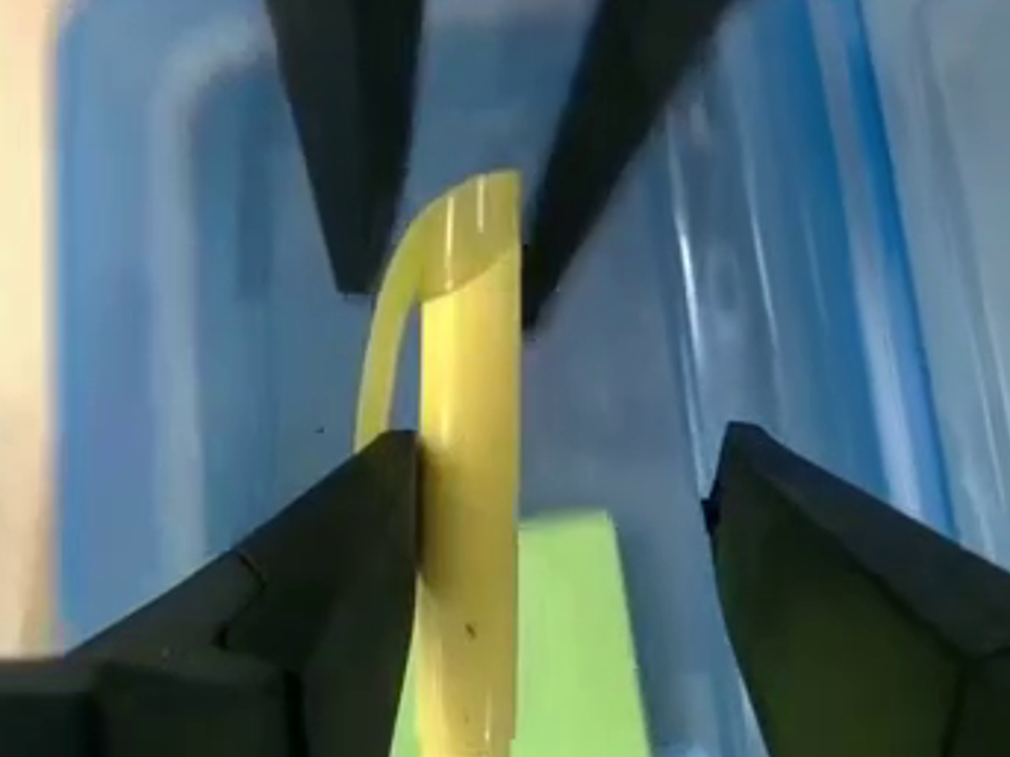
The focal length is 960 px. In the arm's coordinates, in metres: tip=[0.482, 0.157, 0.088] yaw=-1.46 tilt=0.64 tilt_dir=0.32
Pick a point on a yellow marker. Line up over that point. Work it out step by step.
Yellow marker: pixel (454, 263)
Spot straight below the gripper: (592, 509)
Offset right in the picture ≈ -0.011 m
Offset up in the picture ≈ 0.020 m
Picture right, in the arm's axes = (cos(yaw), sin(yaw)) = (cos(-1.46), sin(-1.46)) = (0.111, -0.994)
Picture up, in the arm's axes = (-sin(yaw), cos(yaw)) = (0.994, 0.111)
Move = offset right · picture right + offset up · picture up = -0.011 · (0.111, -0.994) + 0.020 · (0.994, 0.111) = (0.019, 0.013) m
Goal = tip + move = (0.482, 0.157) + (0.019, 0.013) = (0.501, 0.170) m
Length of the move = √(0.019² + 0.013²) = 0.023 m
Lined up before moving (within 0.02 m)? 0.023 ≥ 0.02, so no
